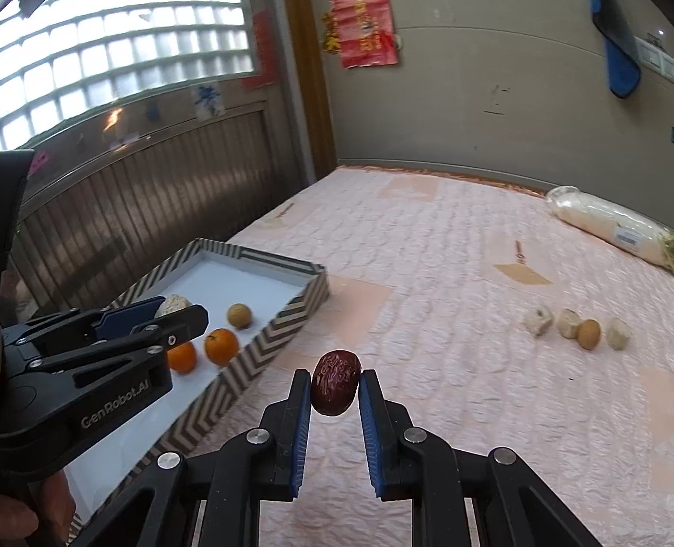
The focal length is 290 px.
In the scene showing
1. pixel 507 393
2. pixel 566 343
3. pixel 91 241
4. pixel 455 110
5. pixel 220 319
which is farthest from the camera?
pixel 455 110

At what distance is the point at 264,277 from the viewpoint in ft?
1.12

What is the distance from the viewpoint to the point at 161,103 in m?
0.39

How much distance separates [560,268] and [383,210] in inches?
11.21

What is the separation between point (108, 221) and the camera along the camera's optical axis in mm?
370

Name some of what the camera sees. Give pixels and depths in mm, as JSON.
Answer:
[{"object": "wrinkled dark-red date", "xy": [335, 389], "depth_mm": 105}]

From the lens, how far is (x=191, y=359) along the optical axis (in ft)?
0.75

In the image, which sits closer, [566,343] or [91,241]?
[566,343]

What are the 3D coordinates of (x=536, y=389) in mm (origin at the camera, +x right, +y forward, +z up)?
(160, 179, -86)

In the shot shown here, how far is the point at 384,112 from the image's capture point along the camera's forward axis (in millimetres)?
720

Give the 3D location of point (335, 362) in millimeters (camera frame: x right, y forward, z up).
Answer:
(-1, 113, -35)

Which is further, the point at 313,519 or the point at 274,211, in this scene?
the point at 274,211

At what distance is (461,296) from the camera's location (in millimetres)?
281

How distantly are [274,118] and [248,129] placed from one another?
93 millimetres

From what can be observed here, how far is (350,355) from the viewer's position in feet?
0.38

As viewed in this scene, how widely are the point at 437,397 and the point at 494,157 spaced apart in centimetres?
68.7

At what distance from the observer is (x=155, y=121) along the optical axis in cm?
39.4

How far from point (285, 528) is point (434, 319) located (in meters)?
0.21
